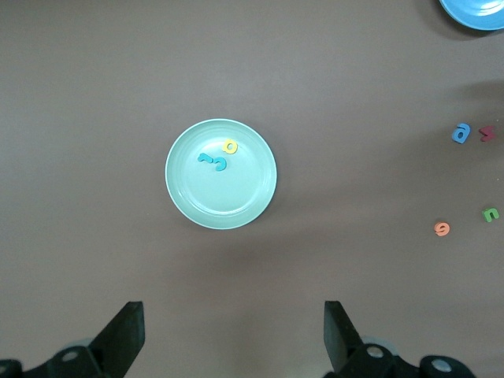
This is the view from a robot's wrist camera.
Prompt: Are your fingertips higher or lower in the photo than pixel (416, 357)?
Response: higher

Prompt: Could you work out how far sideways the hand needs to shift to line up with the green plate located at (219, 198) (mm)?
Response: 56 to the left

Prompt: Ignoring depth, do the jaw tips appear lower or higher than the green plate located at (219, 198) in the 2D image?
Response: lower

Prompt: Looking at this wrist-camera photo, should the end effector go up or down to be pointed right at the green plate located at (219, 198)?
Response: up

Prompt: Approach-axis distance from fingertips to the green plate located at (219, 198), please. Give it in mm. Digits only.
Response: 405

